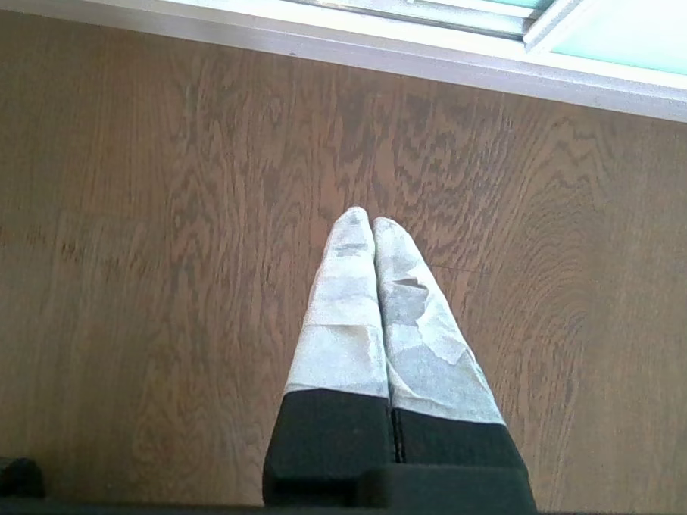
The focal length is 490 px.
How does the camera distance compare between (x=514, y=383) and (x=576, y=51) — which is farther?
(x=514, y=383)

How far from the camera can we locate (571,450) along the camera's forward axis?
0.595 metres

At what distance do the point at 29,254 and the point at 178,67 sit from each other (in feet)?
0.900

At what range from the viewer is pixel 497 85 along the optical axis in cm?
56.4

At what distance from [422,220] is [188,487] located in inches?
16.28

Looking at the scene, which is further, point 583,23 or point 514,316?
point 514,316

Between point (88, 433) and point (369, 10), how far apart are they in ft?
1.839

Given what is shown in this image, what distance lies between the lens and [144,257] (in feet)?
1.805

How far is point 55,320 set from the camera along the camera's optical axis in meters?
0.544

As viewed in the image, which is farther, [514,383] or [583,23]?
[514,383]

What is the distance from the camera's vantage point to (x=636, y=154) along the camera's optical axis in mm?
590

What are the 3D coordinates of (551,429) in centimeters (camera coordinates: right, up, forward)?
(24.9, -20.6, 59.2)

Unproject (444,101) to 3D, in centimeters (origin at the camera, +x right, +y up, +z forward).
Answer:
(11.6, 18.1, 56.9)

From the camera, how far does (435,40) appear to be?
502mm

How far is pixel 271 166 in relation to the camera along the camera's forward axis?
559mm

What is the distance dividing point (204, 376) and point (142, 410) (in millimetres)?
82

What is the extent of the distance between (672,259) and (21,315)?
2.529 feet

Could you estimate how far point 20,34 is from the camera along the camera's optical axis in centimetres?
53.5

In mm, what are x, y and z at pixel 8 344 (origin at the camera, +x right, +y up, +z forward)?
(-385, -101, 540)

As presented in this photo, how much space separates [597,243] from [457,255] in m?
0.170

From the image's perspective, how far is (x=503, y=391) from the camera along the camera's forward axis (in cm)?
58.4
